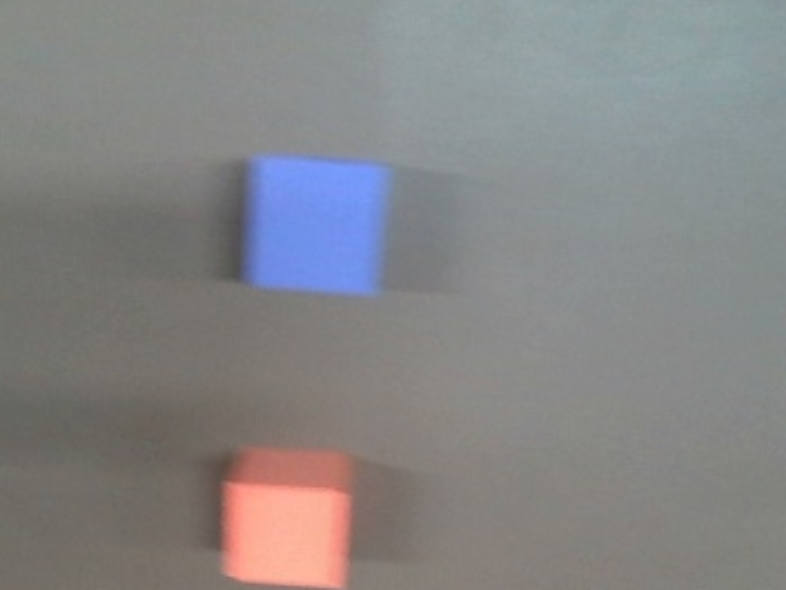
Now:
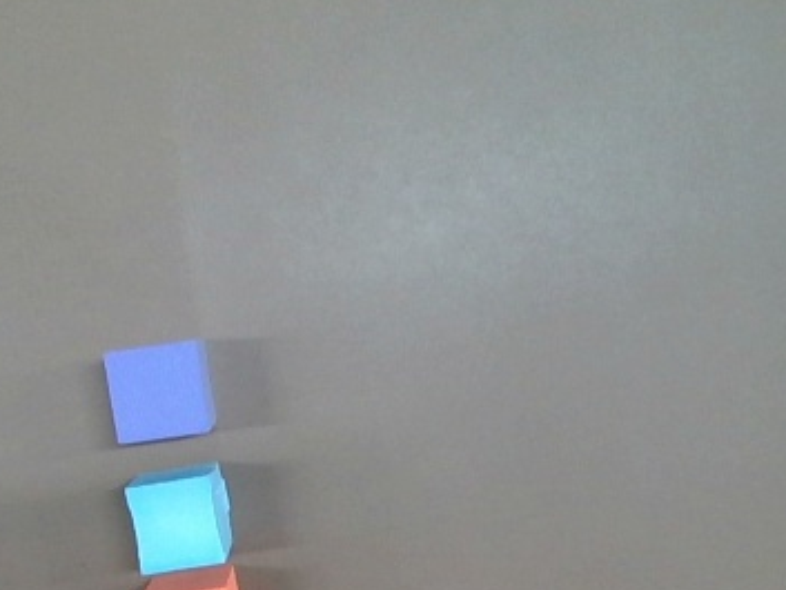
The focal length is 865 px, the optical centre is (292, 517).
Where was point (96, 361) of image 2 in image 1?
[238, 160]
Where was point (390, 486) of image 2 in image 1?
[565, 402]
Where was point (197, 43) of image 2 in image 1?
out of view
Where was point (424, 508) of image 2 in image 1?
[597, 437]
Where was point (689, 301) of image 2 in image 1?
out of view
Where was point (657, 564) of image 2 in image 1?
out of view
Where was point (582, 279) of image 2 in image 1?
out of view
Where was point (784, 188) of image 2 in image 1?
out of view
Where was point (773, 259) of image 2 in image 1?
out of view
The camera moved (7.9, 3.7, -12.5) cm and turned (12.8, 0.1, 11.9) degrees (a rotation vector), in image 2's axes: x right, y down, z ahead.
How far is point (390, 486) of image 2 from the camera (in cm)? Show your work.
Same point in image 1: (565, 402)
Lens distortion: small
Without the rotation = (565, 402) rotated by (-12.8, -0.1, -11.9) degrees = (551, 542)
Parallax in x = 551 − 390 = 161 px
Pixels from centre = 551 − 292 = 259 px
Depth = (focal length × move right − pixels from centre × move ahead) / parallax = (865 × 7.9 − 259 × (-12.5)) / 161 = (6833.5 − (-3237.5)) / 161 = 10071 / 161 = 62.6 cm
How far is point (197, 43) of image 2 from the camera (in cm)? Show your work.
Same point in image 1: out of view, so can't triangulate
Estimated depth ≈ 56.1 cm
